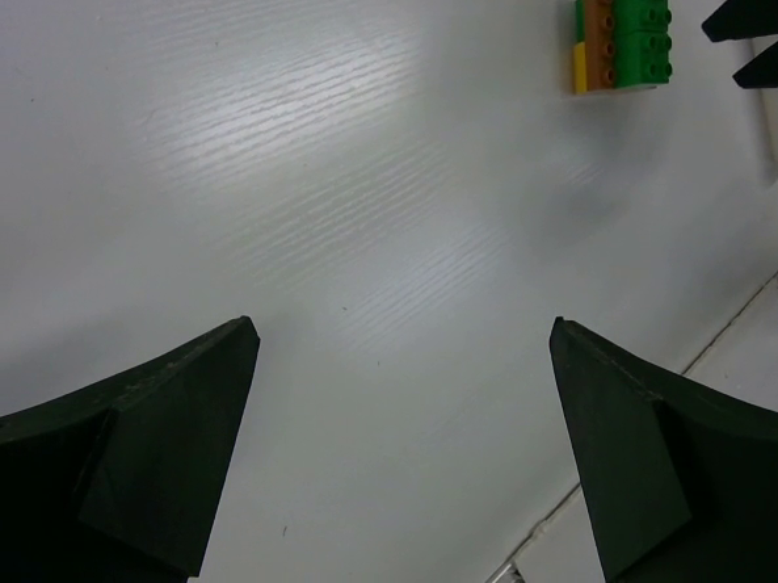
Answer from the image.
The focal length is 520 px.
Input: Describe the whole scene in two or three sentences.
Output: A gripper with two dark jaws reaches in from the lower corners over a mostly empty, pale grey-white surface. A small cluster of green, orange-brown and yellow studded bricks sits near the top right, with part of another dark, pointed object at the upper right edge. A seam or edge runs diagonally across the lower right.
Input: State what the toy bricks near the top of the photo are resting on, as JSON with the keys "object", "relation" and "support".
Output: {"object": "toy bricks", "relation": "on", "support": "pale grey-white surface"}
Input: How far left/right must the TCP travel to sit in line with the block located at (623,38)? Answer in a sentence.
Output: The lateral offset of the block located at (623,38) from the gripper fingertips is 5.3 inches to the right.
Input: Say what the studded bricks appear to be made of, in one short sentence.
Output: They appear to be made of plastic.
